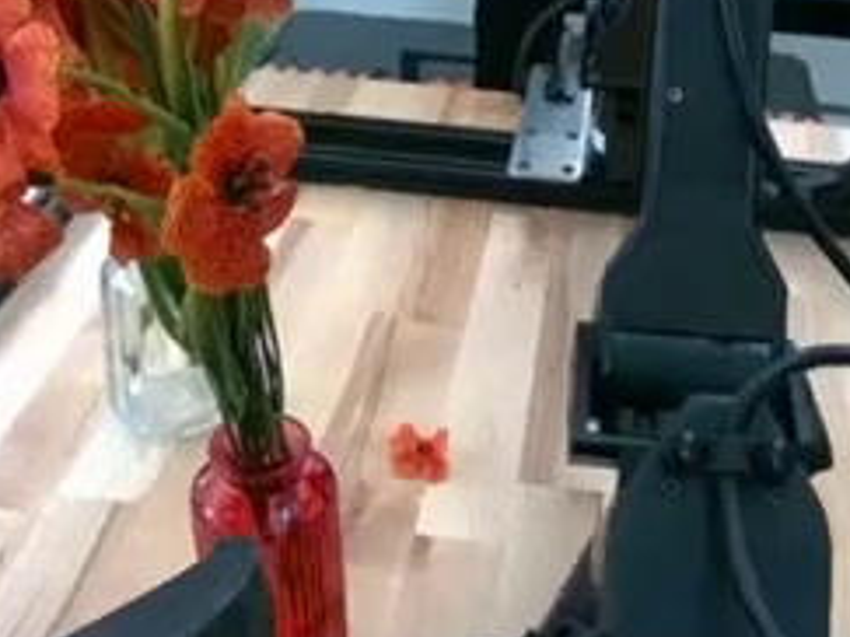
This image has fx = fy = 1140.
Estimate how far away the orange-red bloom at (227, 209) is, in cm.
20.5
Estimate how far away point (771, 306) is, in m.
0.380
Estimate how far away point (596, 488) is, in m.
0.569
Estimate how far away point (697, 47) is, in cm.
38.3
